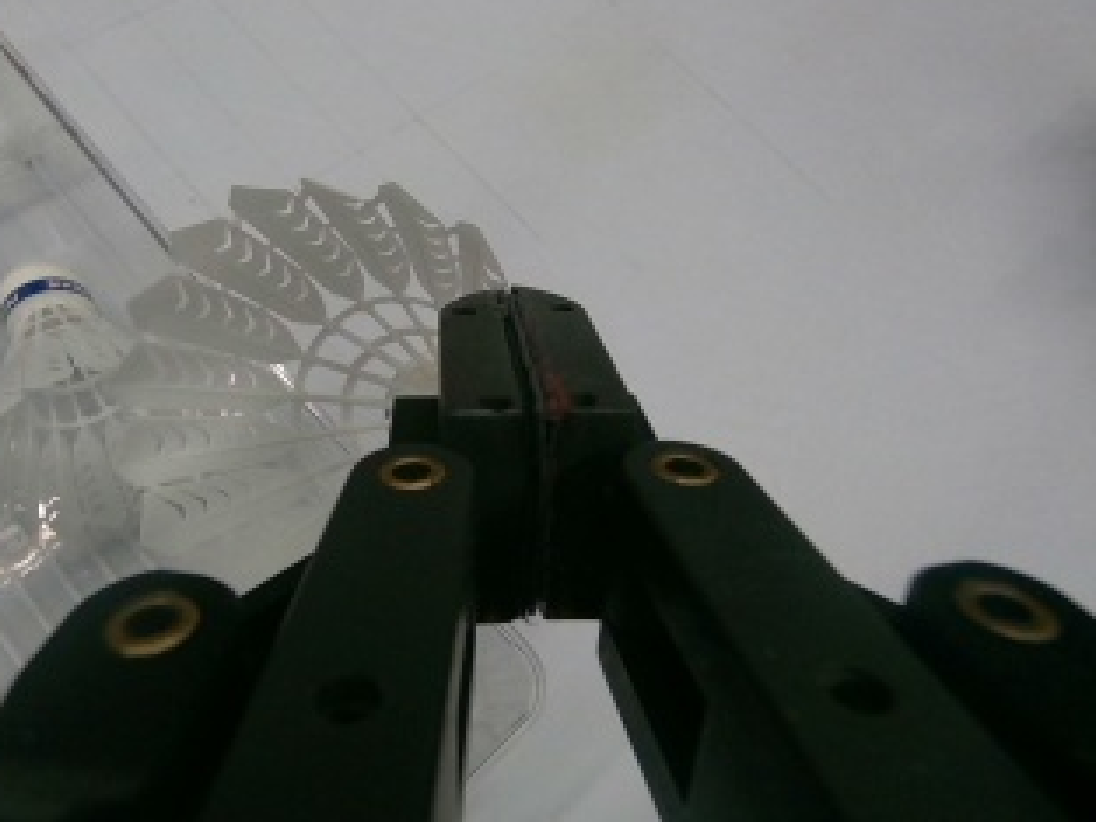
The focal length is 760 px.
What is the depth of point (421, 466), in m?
0.082
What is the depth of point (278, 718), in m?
0.051
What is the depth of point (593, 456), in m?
0.089
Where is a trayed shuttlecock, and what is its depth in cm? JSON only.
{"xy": [50, 484], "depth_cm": 21.2}
